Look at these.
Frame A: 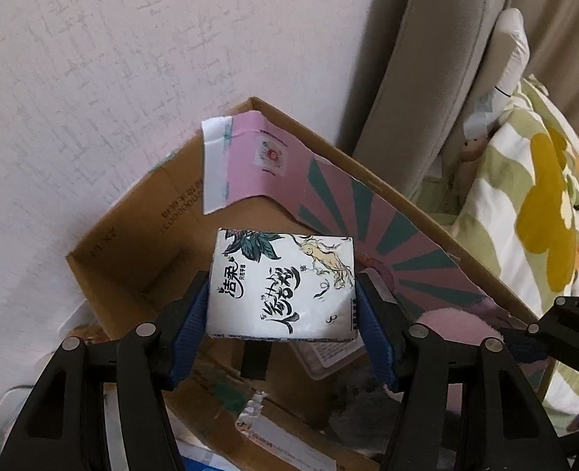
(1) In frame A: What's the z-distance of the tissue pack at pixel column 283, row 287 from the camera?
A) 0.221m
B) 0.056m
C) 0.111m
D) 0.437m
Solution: C
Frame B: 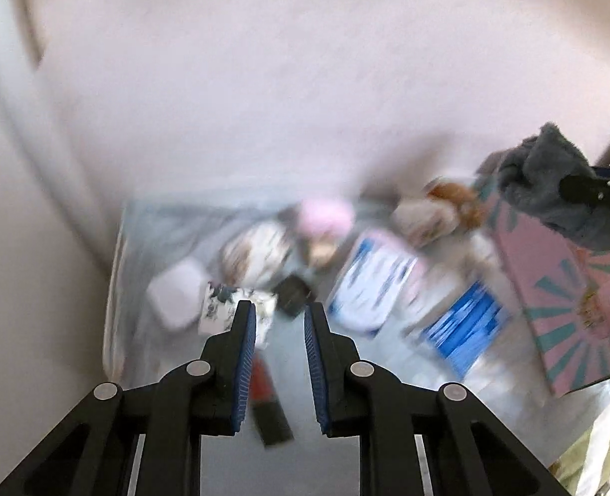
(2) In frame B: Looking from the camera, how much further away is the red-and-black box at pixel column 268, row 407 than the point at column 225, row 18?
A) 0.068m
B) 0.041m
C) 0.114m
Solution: A
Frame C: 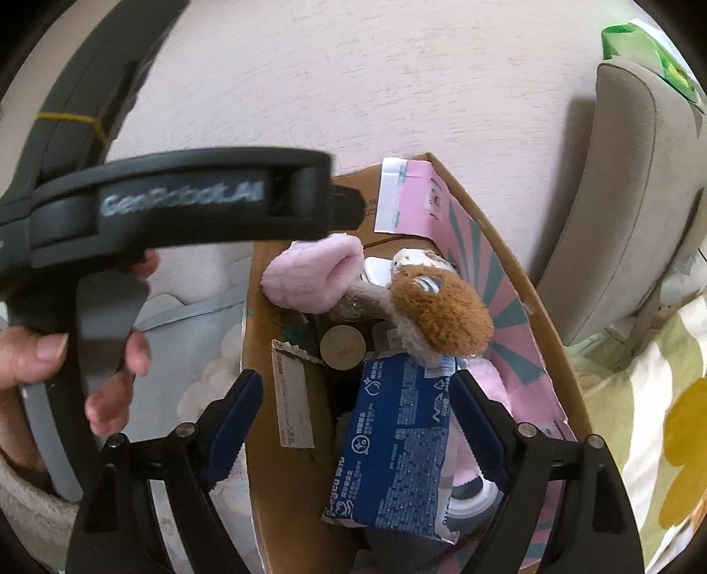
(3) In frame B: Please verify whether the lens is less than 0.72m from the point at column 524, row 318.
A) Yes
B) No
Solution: A
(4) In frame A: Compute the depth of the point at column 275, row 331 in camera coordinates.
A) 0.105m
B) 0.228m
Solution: A
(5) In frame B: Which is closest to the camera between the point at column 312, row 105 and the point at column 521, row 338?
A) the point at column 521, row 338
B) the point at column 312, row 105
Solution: B
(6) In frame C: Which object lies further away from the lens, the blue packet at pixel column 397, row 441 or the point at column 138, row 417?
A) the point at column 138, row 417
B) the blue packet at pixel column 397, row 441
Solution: A
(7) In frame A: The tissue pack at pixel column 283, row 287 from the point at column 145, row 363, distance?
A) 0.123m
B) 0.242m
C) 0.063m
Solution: C
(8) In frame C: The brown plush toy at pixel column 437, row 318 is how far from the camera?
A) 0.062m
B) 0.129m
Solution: B
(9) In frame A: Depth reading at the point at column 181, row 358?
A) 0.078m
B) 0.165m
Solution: A
